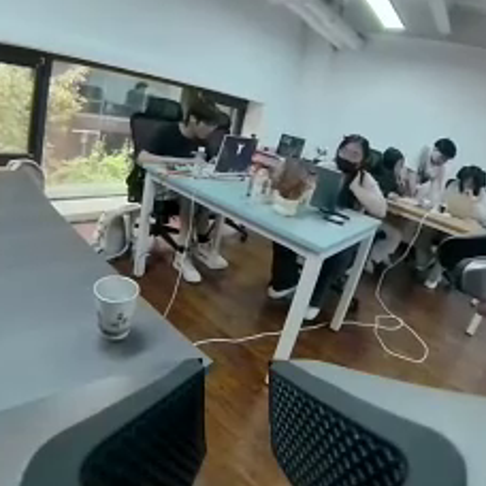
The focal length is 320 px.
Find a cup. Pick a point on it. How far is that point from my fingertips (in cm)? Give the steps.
Where the fingertips would meet: pixel (261, 350), depth ≈ 11.0 cm
Cup: pixel (118, 308), depth ≈ 47.0 cm
Ahead = object depth − fingertip depth = 47.0 − 11.0 = 36.0 cm
Right of the fingertips ≈ -19.6 cm
Down from the fingertips ≈ 11.2 cm
Total distance = √(ahead² + right² + down²) = √(36.0² + (-19.6)² + 11.2²) = 42.5 cm
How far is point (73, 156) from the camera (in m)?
2.57
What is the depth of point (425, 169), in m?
3.11
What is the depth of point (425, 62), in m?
3.58
